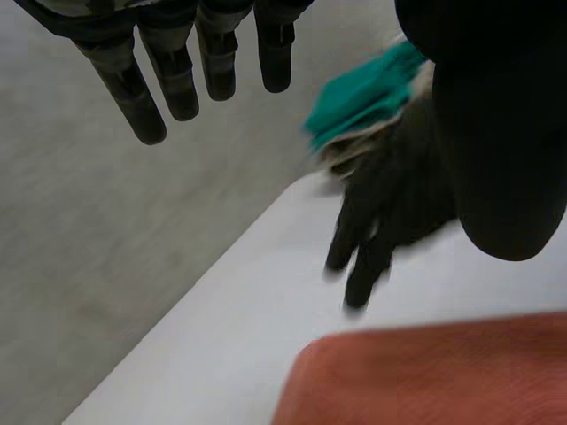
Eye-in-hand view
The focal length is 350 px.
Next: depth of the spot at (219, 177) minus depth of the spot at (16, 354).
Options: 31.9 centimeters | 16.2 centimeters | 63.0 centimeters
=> 31.9 centimeters
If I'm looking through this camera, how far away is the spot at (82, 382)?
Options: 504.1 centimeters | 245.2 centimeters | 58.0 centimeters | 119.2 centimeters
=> 58.0 centimeters
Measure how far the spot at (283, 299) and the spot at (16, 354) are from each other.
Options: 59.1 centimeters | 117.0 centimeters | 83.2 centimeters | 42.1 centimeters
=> 42.1 centimeters
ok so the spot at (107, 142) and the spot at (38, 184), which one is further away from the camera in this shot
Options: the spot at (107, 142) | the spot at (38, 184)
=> the spot at (107, 142)
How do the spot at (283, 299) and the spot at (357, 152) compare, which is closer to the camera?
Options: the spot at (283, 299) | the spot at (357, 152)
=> the spot at (283, 299)
